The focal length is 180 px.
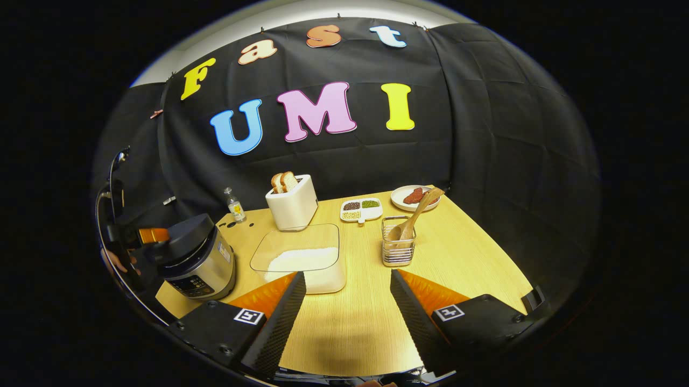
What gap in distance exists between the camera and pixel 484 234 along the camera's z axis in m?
0.381

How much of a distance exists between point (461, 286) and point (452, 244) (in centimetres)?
15.8

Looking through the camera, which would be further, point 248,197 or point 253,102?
point 248,197

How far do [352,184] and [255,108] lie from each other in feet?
2.249

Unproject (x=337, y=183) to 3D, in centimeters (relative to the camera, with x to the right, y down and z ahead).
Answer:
(-4.1, -8.7, 88.3)

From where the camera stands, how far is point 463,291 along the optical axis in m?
0.241

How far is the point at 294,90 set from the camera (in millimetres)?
651

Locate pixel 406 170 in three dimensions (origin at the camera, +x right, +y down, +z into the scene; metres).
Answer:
(0.331, -0.170, 0.897)

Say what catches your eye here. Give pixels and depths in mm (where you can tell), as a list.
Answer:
- wooden spoon (414, 215): 364 mm
- cooker (196, 258)
- wire chopstick holder (398, 249)
- wooden table (463, 258): 331 mm
- white toaster (290, 207): 551 mm
- small bottle (234, 205): 665 mm

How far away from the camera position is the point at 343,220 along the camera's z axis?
2.024 ft

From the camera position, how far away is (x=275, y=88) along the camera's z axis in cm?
63.3

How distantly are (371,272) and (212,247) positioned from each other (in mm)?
390

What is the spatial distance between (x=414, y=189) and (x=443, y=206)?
0.571 ft

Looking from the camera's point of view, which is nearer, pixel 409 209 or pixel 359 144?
pixel 409 209

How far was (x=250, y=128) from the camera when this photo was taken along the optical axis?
70.1 cm

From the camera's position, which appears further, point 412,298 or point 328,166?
point 328,166

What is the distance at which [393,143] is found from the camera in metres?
0.827

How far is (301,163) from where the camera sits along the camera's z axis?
2.689 ft
